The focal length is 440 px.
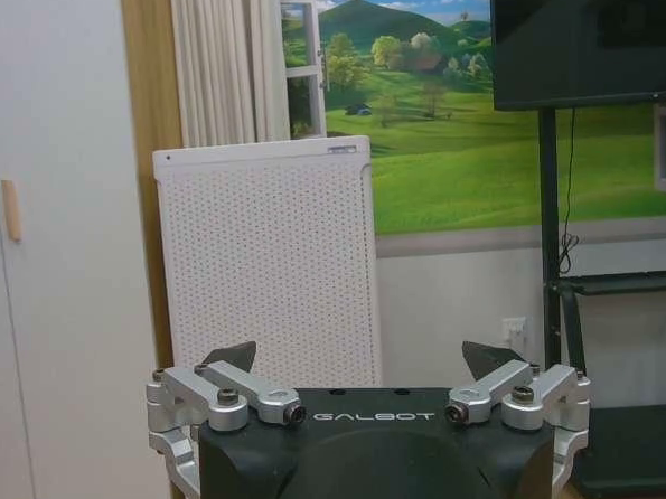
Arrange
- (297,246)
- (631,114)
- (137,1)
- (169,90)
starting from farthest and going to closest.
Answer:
(631,114) > (169,90) > (137,1) > (297,246)

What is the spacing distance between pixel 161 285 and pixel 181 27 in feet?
2.864

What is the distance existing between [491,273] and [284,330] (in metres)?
0.867

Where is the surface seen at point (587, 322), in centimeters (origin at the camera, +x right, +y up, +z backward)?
(94.5, -27.3, -161.7)

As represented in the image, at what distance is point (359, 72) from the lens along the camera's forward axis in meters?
1.587

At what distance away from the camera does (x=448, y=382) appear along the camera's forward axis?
1670 mm

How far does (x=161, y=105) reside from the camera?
4.419ft

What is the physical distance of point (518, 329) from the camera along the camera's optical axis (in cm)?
161.6

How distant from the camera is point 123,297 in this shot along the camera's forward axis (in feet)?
3.919

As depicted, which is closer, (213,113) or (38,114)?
(38,114)

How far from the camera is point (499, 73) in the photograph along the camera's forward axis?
1.309 metres

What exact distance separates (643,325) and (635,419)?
33.9 cm

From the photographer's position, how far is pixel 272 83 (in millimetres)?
1464

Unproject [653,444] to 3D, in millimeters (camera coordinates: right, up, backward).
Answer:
(1000, -611, -1355)

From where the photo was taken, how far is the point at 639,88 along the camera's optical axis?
4.265 feet

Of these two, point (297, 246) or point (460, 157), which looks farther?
point (460, 157)

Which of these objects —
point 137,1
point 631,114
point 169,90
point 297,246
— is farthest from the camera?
point 631,114

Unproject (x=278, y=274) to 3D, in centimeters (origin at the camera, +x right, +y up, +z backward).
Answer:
(-14.0, -6.6, -113.7)

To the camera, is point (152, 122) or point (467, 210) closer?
point (152, 122)

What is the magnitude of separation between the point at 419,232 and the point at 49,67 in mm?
1233

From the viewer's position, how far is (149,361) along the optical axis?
3.930ft

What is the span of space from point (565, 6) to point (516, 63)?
0.214 m

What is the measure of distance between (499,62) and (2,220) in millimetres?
1481
